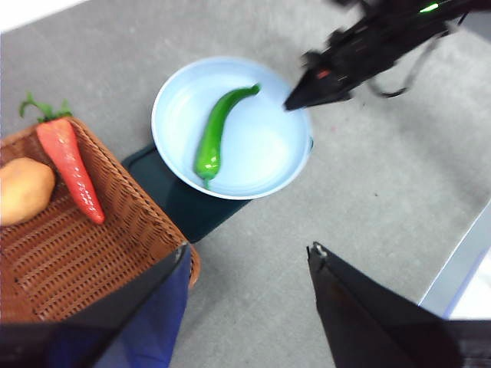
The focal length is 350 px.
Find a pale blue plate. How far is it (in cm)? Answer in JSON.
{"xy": [266, 139], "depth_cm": 53.7}
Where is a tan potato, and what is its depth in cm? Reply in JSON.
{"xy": [26, 179], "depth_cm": 40.3}
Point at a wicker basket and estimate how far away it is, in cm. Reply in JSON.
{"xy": [62, 261], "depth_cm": 41.2}
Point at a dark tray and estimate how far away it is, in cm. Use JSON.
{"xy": [196, 212], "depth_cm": 47.2}
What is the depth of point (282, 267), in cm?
45.0
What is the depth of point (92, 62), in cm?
61.0
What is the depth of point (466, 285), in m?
0.47
